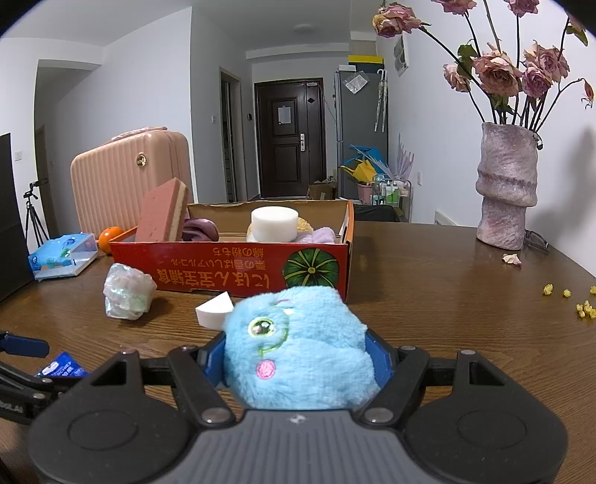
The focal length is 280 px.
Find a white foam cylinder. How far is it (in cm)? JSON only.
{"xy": [274, 224], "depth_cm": 33.7}
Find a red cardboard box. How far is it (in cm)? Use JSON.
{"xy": [237, 266], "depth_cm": 30.2}
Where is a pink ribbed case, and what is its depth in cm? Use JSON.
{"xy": [112, 177], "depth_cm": 48.8}
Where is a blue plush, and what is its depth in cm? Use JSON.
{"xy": [294, 345], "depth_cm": 11.5}
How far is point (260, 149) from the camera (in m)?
4.530
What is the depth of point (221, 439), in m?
0.047
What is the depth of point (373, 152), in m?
2.346
